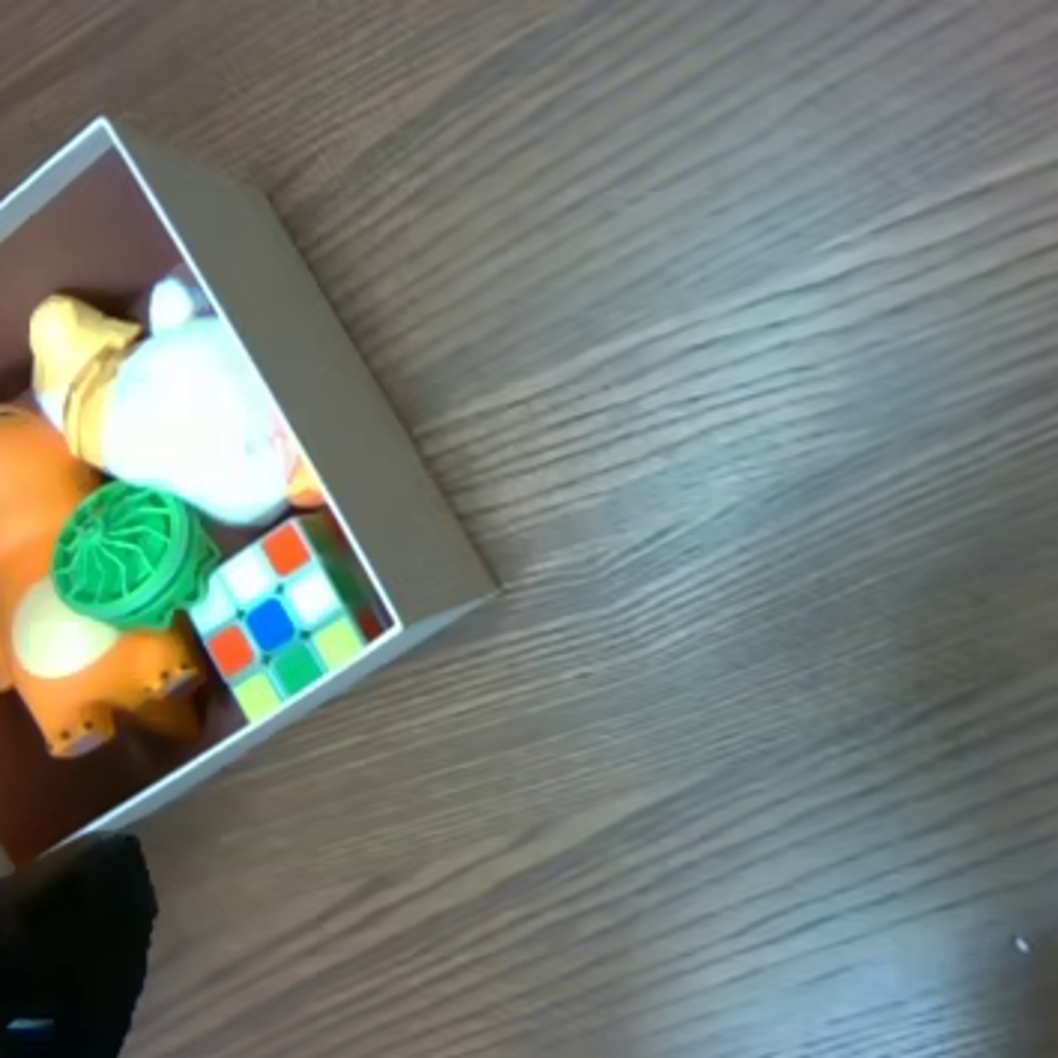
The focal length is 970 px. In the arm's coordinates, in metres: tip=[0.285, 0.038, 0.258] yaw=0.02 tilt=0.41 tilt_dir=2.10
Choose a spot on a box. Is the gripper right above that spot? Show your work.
Box: at (121, 213)
Spot straight below the gripper: (753, 578)
Offset right in the picture ~ -0.224 m
Offset up in the picture ~ 0.132 m
Picture right, in the arm's axes = (cos(yaw), sin(yaw)) = (cos(0.02), sin(0.02)) = (1.000, 0.020)
Picture up, in the arm's axes = (-sin(yaw), cos(yaw)) = (-0.020, 1.000)
Move = offset right * picture right + offset up * picture up = -0.224 * (1.000, 0.020) + 0.132 * (-0.020, 1.000) = (-0.227, 0.128) m
New position = tip + move = (0.285, 0.038) + (-0.227, 0.128) = (0.058, 0.166) m
Distance to move = sqrt((-0.227)**2 + 0.128**2) = 0.261 m
Lined up (within 0.02 m)? 0.261 >= 0.02, so no
